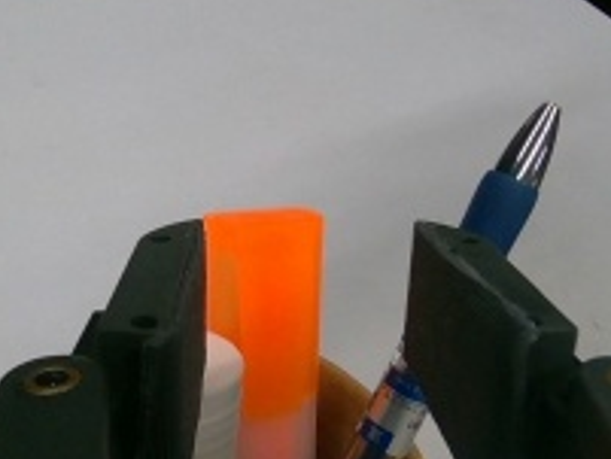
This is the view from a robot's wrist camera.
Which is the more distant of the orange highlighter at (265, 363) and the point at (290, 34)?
The point at (290, 34) is further away.
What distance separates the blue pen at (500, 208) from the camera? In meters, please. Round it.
Around 0.11 meters.
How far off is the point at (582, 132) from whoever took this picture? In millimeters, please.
The depth is 403 millimeters.
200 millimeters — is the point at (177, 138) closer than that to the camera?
No.
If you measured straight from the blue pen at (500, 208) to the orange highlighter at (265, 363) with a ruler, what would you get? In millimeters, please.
54 millimeters or so.
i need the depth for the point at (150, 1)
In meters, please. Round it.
Looks like 0.37 meters.
